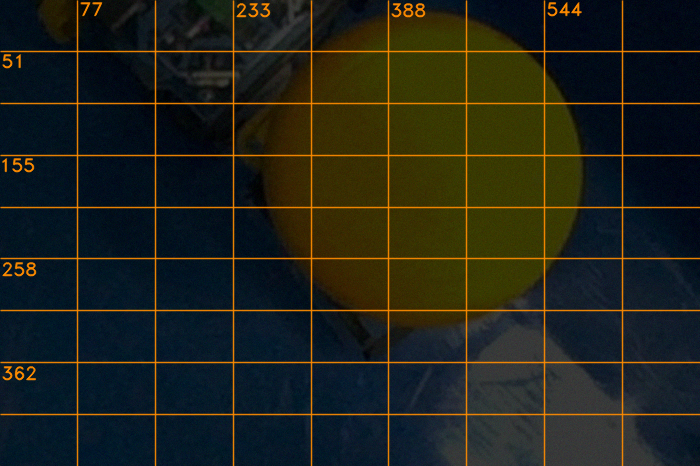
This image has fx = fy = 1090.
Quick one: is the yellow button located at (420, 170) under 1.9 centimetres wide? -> No.
